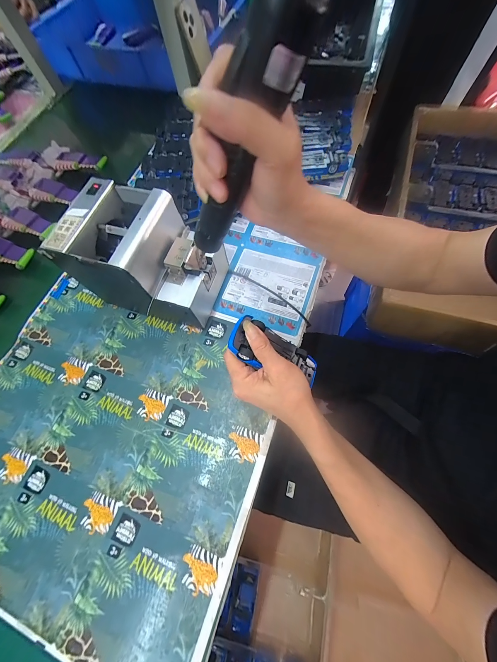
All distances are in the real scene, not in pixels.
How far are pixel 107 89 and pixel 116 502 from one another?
1050mm

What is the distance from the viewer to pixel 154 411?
34.4cm

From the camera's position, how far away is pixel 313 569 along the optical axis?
1.878 ft

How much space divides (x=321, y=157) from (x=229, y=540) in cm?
62.7

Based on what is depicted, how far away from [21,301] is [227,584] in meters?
0.575

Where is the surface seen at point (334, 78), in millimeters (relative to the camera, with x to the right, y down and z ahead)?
(174, -509, 483)

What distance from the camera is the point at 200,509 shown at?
0.297 m

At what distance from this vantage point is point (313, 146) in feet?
1.531

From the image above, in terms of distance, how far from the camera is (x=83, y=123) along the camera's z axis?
0.807 m

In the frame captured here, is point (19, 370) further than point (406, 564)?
Yes

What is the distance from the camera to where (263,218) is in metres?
0.227

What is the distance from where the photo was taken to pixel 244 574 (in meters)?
0.560

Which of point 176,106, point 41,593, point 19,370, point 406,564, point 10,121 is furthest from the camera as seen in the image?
point 10,121

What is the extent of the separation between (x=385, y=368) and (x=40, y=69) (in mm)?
1181

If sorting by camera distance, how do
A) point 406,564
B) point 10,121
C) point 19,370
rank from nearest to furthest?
1. point 406,564
2. point 19,370
3. point 10,121

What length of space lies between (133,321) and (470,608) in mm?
513

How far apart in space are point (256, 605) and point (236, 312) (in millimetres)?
677

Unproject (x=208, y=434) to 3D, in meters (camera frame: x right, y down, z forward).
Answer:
(-0.055, 0.142, 0.328)

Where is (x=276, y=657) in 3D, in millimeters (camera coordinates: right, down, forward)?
(61, 699, 512)

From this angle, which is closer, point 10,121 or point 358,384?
point 358,384

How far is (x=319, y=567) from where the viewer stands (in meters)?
0.567

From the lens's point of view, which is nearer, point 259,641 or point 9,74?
point 259,641

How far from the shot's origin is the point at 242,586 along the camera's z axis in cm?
55.5
